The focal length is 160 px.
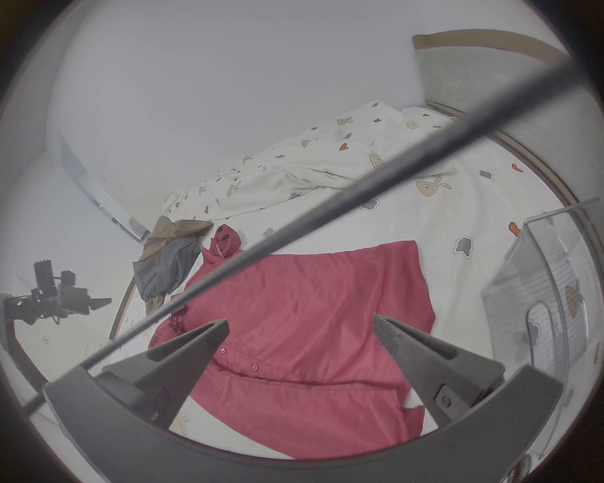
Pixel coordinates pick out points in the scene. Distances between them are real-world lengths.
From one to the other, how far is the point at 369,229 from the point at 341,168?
19.6 cm

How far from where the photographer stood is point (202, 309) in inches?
15.06

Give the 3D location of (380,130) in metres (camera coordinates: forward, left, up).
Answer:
(0.467, -0.275, 0.387)

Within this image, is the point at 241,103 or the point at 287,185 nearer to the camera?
the point at 287,185

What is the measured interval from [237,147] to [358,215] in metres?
0.94

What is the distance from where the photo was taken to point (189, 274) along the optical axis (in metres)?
0.51

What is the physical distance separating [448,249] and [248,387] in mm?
414

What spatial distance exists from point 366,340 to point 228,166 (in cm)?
119.5

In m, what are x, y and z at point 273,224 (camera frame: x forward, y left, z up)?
(0.481, 0.084, 0.052)

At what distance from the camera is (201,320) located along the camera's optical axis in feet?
1.18

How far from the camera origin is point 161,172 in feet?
3.31

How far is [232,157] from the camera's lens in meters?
0.96

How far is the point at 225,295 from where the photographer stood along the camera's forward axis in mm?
377

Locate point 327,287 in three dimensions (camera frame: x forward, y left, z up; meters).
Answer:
(0.276, -0.045, -0.079)

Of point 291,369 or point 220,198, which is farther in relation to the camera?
point 220,198

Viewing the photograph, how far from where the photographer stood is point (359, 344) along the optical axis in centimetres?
19.8

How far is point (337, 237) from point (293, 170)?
0.898 ft

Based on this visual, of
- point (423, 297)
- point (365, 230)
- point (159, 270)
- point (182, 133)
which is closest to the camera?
point (423, 297)

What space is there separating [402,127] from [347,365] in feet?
2.02

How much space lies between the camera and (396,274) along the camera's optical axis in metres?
0.22

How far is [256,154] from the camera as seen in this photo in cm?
88.5

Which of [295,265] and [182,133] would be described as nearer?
[295,265]

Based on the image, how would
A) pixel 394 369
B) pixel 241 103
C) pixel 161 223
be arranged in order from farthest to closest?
1. pixel 241 103
2. pixel 161 223
3. pixel 394 369
